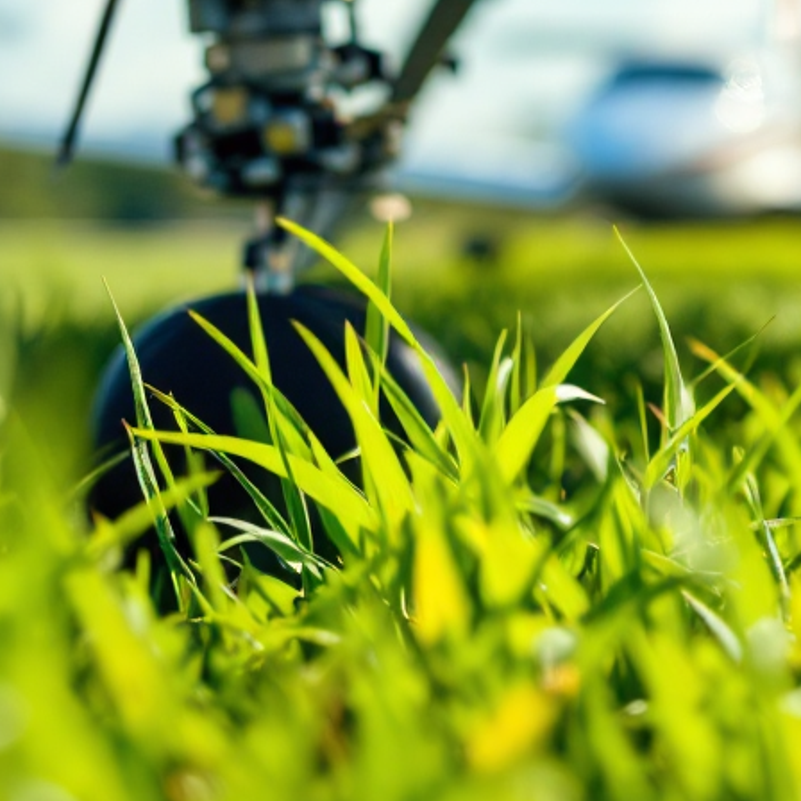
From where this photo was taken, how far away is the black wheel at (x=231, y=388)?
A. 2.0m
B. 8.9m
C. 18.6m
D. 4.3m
A
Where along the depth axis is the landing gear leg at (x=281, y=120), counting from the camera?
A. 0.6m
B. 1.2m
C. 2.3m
C
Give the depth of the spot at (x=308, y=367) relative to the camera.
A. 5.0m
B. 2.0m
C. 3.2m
B
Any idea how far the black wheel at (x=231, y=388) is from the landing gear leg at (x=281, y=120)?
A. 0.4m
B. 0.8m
A
